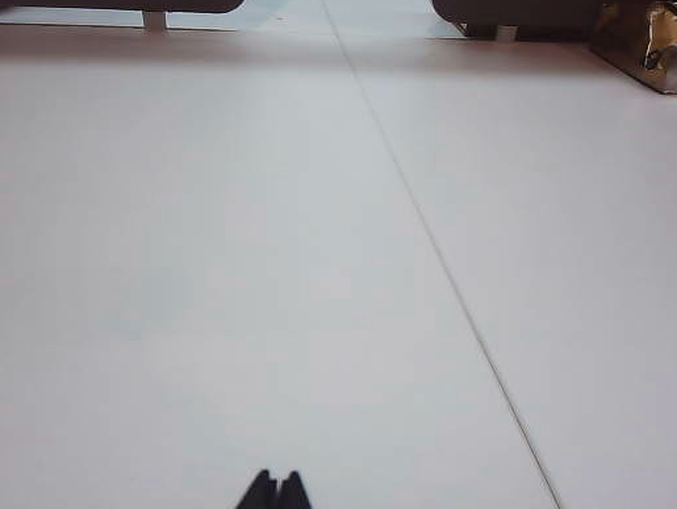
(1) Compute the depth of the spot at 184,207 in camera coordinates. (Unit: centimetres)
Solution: 38.1 centimetres.
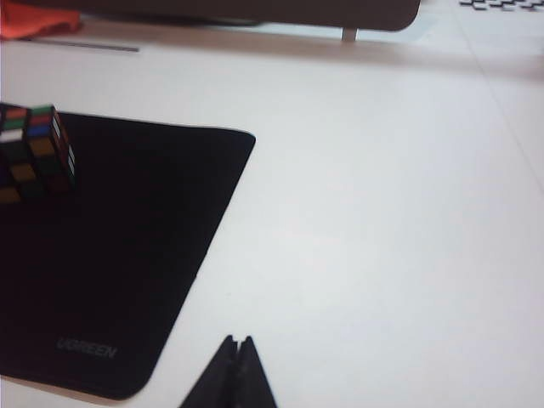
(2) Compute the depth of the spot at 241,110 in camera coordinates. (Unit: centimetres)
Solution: 46.6 centimetres.
